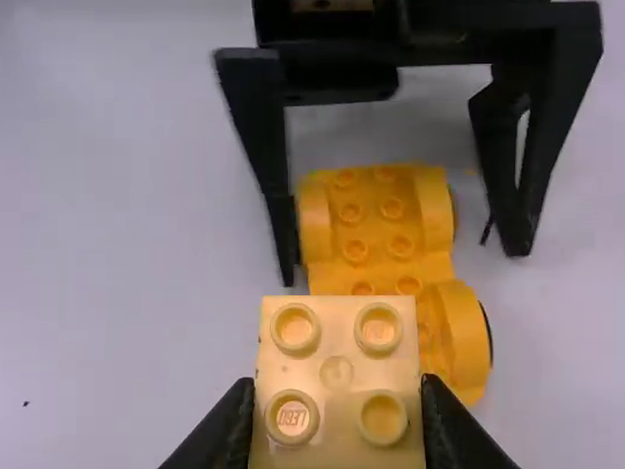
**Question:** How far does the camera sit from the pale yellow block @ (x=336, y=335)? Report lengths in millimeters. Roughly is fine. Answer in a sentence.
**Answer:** The z-distance from the camera to the pale yellow block @ (x=336, y=335) is 90 millimeters.

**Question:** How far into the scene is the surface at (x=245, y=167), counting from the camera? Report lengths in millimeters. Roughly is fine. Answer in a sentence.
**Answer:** From the lens, the surface at (x=245, y=167) is about 211 millimeters away.

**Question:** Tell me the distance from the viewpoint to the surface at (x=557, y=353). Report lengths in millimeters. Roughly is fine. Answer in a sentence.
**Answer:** From the viewpoint of this photo, the surface at (x=557, y=353) is 160 millimeters away.

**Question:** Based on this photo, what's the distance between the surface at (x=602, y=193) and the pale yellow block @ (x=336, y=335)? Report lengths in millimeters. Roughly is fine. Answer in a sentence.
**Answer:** The estimated distance from the pale yellow block @ (x=336, y=335) to the surface at (x=602, y=193) is 164 millimeters.

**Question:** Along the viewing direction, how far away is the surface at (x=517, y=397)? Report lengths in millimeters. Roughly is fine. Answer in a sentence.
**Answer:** The estimated depth of the surface at (x=517, y=397) from the camera is 153 millimeters.

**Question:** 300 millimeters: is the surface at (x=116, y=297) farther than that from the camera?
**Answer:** Nope.

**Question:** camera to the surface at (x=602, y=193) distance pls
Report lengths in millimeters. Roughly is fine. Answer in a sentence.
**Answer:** The depth at the surface at (x=602, y=193) is 192 millimeters.

